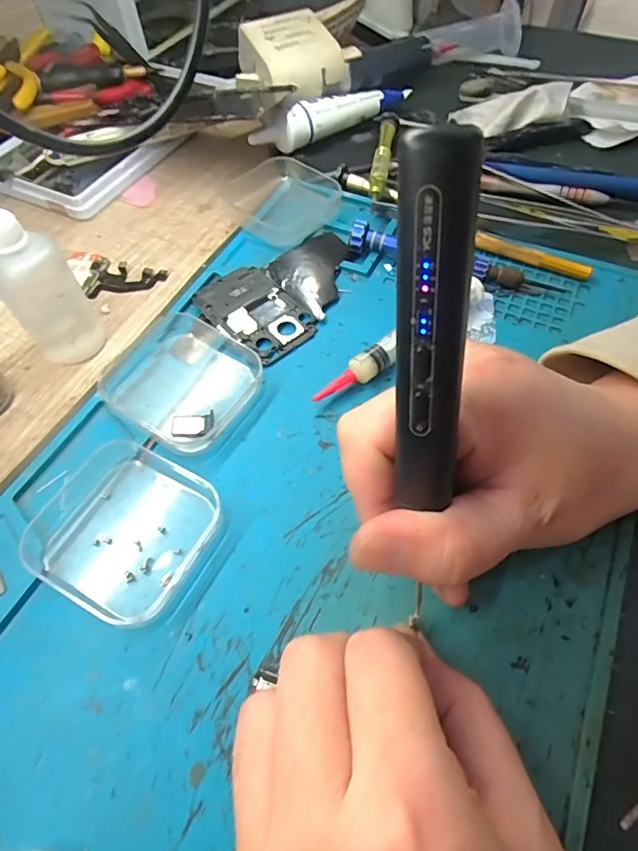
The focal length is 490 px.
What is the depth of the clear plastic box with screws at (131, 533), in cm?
20.2
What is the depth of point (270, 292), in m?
0.278
